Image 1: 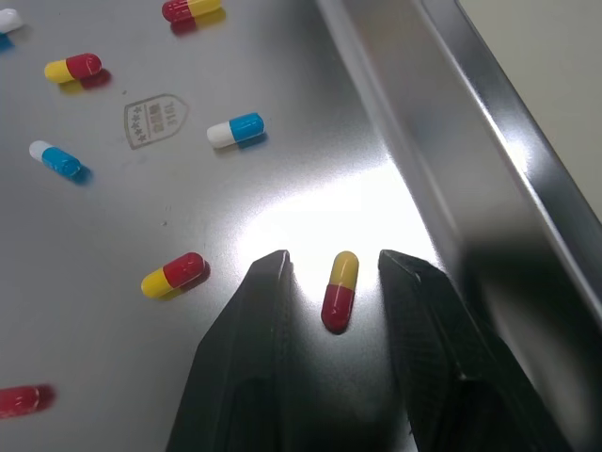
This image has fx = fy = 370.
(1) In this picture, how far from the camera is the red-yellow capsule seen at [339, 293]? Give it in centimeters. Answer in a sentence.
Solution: The depth of the red-yellow capsule seen at [339, 293] is 9.6 centimeters.
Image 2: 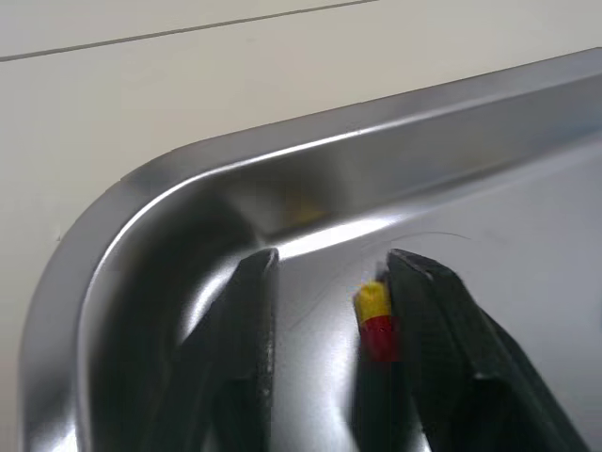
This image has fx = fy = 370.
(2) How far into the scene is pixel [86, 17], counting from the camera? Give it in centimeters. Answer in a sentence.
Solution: Seen from the camera, pixel [86, 17] lies at a depth of 14.9 centimeters.
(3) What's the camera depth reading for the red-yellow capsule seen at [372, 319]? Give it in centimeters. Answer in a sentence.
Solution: Measured from the camera, the red-yellow capsule seen at [372, 319] is 9.6 centimeters away.
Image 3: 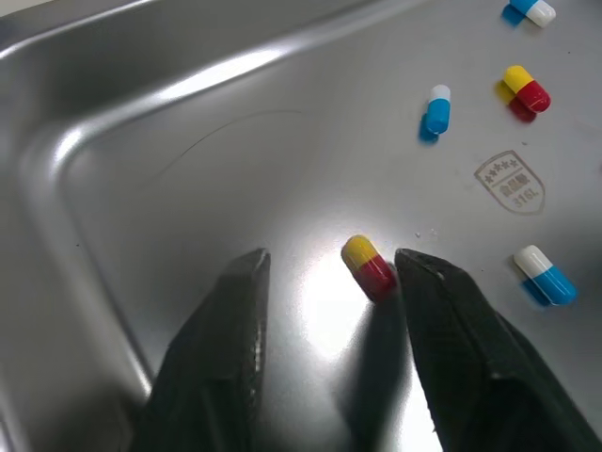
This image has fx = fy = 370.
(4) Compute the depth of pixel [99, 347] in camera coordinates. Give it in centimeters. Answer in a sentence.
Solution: Seen from the camera, pixel [99, 347] lies at a depth of 8.5 centimeters.
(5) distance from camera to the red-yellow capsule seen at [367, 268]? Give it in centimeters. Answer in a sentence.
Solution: The photo places the red-yellow capsule seen at [367, 268] at a depth of 10.3 centimeters.
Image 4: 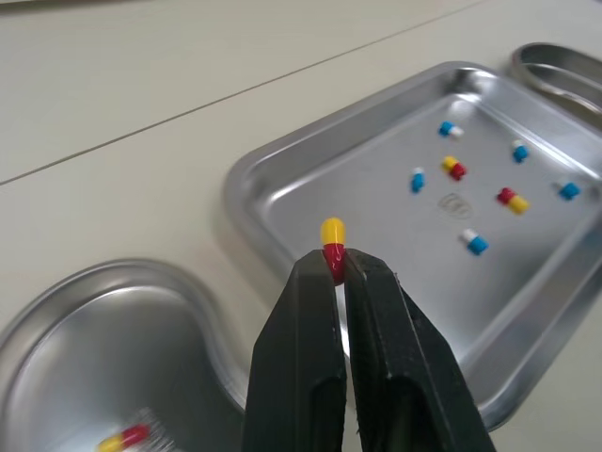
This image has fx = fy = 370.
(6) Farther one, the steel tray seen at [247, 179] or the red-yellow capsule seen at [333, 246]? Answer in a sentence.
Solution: Of the steel tray seen at [247, 179] and the red-yellow capsule seen at [333, 246], the one farther from the camera is the steel tray.
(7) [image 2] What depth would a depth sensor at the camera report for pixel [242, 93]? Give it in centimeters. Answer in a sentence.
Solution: The camera sees pixel [242, 93] at a depth of 13.2 centimeters.
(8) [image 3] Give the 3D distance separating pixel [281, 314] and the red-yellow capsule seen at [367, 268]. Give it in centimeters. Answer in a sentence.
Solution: The red-yellow capsule seen at [367, 268] lies at a distance from pixel [281, 314] of about 2.6 centimeters.
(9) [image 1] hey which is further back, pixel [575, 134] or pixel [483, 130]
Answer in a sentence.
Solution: As for pixel [575, 134] and pixel [483, 130], the farther away is pixel [575, 134].
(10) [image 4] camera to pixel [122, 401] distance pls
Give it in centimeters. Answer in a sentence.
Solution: Looking through the camera, pixel [122, 401] is about 17.5 centimeters away.
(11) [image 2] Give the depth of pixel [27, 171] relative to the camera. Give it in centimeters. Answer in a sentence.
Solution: Pixel [27, 171] is at a depth of 10.8 centimeters.
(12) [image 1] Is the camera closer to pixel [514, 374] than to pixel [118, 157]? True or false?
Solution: True
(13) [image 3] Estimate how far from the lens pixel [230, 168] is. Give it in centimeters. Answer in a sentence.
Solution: The distance from the camera to pixel [230, 168] is 11.3 centimeters.
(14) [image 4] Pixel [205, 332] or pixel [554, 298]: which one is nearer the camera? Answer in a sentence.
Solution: Of pixel [205, 332] and pixel [554, 298], nearest the camera position is pixel [205, 332].
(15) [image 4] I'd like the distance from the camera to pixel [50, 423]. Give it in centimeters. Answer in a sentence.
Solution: The depth of pixel [50, 423] is 16.7 centimeters.
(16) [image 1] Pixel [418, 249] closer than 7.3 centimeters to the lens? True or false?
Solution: False
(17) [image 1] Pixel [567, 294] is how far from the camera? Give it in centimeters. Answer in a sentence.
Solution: The estimated depth of pixel [567, 294] from the camera is 7.7 centimeters.
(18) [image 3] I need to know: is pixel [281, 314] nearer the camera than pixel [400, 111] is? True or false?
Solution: True
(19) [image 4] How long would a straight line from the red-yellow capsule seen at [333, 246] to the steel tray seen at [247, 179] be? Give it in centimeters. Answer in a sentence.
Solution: The segment joining the red-yellow capsule seen at [333, 246] and the steel tray seen at [247, 179] has a length of 14.2 centimeters.
